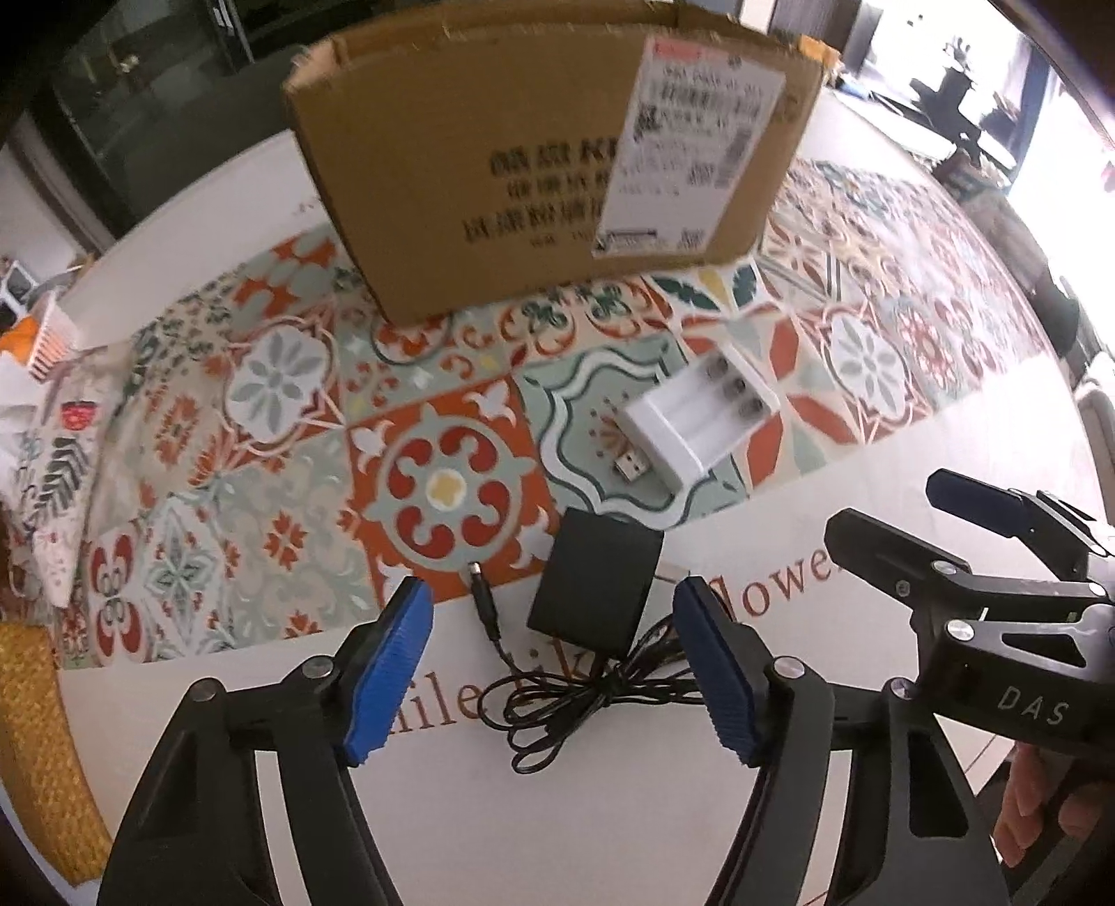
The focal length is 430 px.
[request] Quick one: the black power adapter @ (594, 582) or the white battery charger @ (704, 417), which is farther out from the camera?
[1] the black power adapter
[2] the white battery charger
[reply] 2
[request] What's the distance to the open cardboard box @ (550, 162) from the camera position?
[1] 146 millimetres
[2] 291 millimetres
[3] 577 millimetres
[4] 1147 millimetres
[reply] 1
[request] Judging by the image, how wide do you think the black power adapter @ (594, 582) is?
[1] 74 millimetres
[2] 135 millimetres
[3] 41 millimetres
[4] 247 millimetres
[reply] 3
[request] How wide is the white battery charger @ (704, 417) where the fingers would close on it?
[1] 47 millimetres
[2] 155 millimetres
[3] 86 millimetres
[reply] 1
